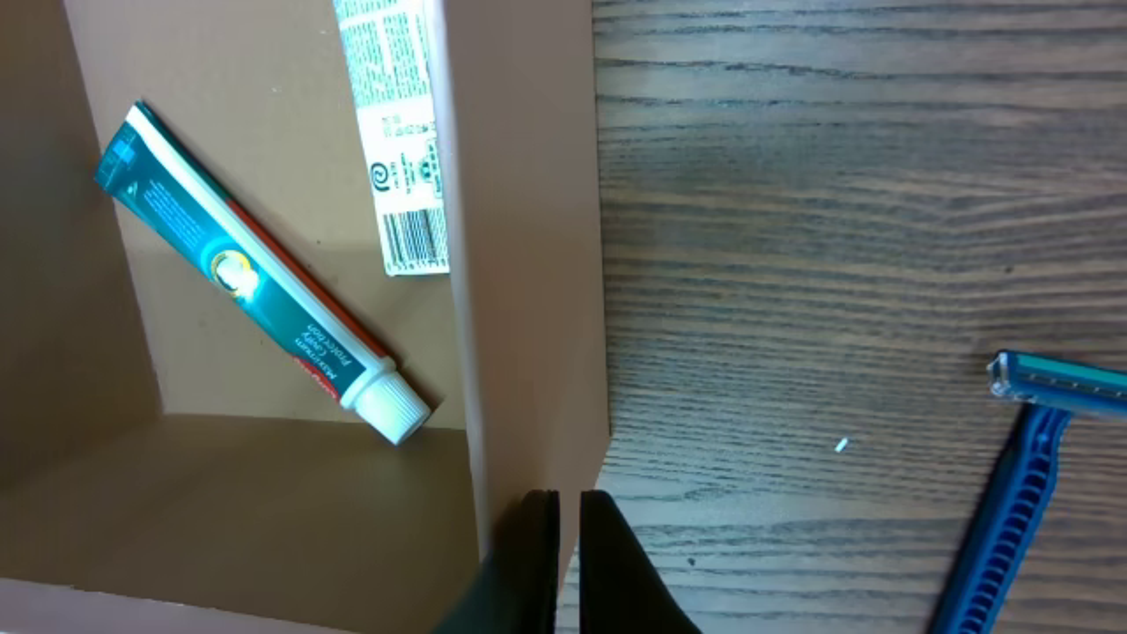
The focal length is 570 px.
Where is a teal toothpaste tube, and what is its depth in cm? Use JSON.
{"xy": [150, 175], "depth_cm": 18.8}
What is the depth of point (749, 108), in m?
0.154
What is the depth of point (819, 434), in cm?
17.1
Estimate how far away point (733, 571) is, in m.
0.189
